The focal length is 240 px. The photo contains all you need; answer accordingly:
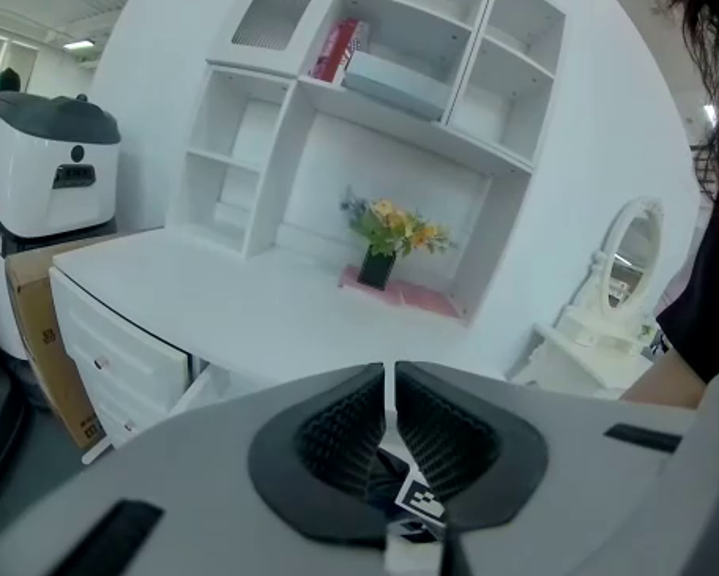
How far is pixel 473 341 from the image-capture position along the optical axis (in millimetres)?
621

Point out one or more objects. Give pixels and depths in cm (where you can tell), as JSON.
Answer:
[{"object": "flower pot", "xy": [385, 232], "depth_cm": 59.9}, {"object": "small white vanity", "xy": [610, 299]}, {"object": "shelf hutch", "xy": [382, 56]}]

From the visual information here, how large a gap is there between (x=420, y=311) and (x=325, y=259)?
1.273ft

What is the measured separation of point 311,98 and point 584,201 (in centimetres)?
117.7

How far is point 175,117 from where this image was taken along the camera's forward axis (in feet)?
2.223

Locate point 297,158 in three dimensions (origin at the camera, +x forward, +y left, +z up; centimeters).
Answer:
(71.8, 21.7, 42.6)

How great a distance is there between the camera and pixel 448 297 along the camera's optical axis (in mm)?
868

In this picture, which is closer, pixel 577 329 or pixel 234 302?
pixel 234 302

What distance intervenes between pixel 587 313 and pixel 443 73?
50.63 inches

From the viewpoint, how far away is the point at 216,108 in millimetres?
553

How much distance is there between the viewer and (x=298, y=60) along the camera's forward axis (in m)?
0.433

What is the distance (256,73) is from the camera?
0.455 m

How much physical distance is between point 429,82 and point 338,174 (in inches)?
17.31

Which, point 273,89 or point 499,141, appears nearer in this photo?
point 273,89

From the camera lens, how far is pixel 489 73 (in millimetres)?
519

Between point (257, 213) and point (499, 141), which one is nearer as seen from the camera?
point (257, 213)

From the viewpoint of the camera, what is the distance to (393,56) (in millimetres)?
592

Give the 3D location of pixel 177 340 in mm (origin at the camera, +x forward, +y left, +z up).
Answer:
(323, 275, -86)
